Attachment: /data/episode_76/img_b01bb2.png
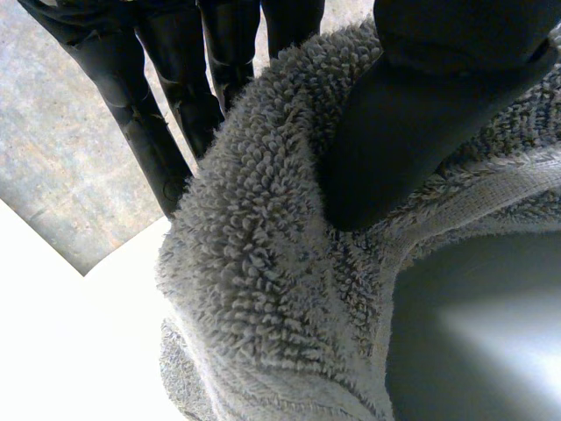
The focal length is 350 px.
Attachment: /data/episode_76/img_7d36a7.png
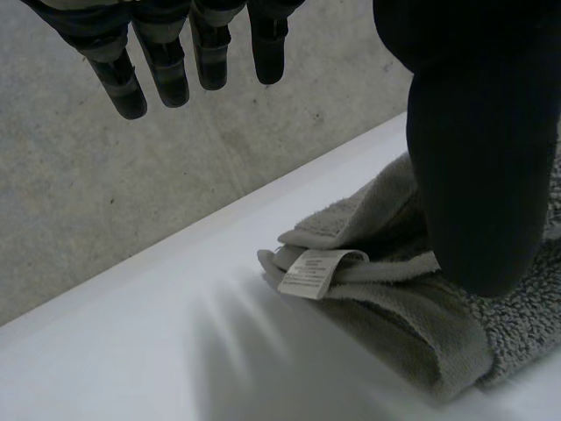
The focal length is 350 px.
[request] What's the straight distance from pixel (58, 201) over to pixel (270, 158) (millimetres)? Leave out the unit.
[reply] 372
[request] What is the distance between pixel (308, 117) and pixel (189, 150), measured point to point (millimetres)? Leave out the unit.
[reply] 248
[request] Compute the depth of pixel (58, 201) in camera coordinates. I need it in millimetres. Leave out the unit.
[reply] 552
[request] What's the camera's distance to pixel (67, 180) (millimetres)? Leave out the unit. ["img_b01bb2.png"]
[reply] 618
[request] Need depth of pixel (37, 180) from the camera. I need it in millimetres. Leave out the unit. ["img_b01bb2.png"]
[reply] 606
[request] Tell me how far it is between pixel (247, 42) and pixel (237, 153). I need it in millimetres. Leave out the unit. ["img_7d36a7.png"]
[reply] 204
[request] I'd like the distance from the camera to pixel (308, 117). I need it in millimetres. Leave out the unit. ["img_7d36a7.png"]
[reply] 697
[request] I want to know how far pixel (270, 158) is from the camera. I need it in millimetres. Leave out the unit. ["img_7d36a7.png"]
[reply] 677
